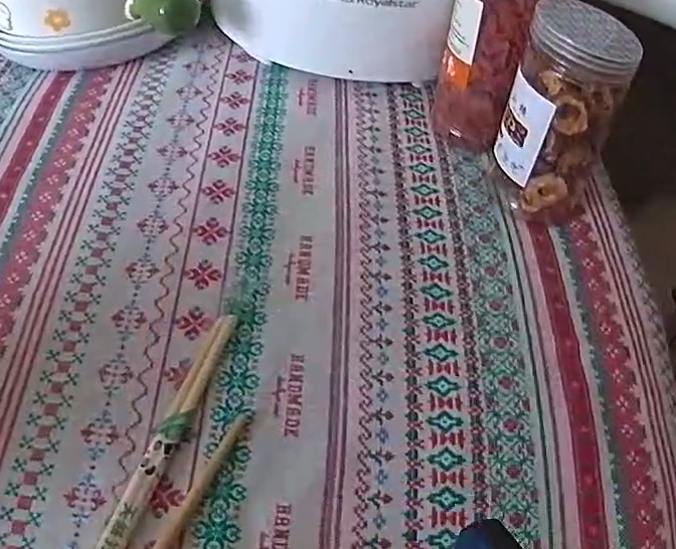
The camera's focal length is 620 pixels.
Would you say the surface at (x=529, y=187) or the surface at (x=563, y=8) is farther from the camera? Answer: surface at (x=529, y=187)
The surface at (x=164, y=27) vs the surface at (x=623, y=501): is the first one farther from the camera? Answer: yes
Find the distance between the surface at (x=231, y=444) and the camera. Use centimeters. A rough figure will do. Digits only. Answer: 24
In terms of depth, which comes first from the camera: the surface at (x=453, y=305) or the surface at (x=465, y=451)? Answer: surface at (x=465, y=451)
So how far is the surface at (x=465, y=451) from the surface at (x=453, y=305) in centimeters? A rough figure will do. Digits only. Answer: 8
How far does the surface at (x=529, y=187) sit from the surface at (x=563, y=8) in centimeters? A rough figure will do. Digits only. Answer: 10
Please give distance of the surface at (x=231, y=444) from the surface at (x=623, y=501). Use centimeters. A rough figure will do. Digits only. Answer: 18
